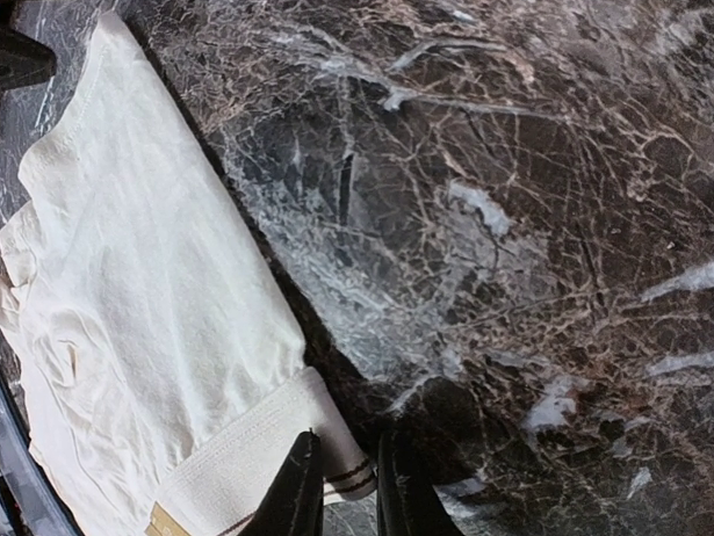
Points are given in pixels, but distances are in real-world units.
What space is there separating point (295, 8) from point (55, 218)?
6.30 inches

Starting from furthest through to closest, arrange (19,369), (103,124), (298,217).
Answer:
(19,369) > (103,124) > (298,217)

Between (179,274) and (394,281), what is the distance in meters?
0.07

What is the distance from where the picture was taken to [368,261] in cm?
9.2

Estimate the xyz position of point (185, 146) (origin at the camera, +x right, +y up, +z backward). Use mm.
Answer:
(-54, 38, -113)

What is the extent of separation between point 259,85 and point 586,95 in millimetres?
83

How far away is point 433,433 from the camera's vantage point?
0.09 meters

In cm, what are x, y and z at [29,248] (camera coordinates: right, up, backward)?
(-19.7, 1.1, -18.3)

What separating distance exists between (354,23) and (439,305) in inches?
2.81

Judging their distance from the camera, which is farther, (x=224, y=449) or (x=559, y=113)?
(x=224, y=449)

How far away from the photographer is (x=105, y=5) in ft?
0.47

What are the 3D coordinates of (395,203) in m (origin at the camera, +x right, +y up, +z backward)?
(0.009, 0.014, -0.087)

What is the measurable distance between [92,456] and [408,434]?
0.19 meters

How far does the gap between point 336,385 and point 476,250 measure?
0.163ft

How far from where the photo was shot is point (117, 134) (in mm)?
129

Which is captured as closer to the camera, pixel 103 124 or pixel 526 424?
pixel 526 424

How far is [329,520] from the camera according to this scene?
0.06m

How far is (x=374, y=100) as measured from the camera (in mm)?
87

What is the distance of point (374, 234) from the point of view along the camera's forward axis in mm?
91

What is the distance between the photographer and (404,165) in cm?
8.5

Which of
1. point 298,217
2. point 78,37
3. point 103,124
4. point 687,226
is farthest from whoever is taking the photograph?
point 78,37

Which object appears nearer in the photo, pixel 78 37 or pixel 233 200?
pixel 233 200

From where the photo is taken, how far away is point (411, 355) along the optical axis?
9.0 cm
